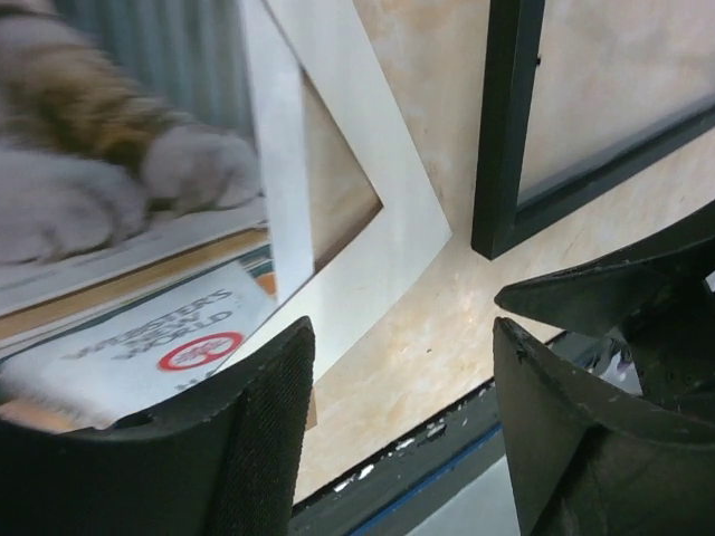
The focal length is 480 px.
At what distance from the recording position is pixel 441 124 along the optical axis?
199 mm

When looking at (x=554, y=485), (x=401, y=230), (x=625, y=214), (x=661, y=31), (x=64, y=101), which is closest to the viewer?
(x=554, y=485)

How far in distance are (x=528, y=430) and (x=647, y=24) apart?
0.260 metres

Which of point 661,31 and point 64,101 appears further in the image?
point 661,31

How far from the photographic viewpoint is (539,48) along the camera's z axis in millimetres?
191

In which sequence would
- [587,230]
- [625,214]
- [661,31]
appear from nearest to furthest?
[661,31], [587,230], [625,214]

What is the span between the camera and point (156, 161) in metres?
0.139

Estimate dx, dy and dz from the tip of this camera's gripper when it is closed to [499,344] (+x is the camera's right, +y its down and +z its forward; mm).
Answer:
(26, 3, -12)

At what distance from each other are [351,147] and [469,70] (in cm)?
6.3

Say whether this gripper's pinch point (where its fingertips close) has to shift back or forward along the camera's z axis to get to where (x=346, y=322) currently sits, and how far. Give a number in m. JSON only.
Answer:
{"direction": "forward", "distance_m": 0.074}

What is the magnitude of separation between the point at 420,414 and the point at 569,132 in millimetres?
196

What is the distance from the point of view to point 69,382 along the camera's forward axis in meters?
0.155

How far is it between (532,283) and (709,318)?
0.075m

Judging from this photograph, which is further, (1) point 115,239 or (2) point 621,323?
(2) point 621,323

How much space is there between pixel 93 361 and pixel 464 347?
21.2 cm

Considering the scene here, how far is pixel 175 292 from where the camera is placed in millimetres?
161

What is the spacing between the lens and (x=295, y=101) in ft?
0.505

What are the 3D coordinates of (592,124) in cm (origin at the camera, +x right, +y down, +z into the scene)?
(13.7, -8.3, 26.7)

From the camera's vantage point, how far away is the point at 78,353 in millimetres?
152

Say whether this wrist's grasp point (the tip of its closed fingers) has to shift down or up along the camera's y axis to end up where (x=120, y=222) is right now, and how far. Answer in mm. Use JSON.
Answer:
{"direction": "up", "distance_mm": 32}

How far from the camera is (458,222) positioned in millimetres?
238

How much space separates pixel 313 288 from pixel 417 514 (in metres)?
0.261

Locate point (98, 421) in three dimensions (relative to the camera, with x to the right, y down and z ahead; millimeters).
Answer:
(-85, 51, 168)

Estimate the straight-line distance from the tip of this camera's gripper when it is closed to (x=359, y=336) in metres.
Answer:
0.086

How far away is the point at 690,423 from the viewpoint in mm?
67

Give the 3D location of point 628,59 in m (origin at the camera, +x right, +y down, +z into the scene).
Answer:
(0.154, -0.118, 0.258)
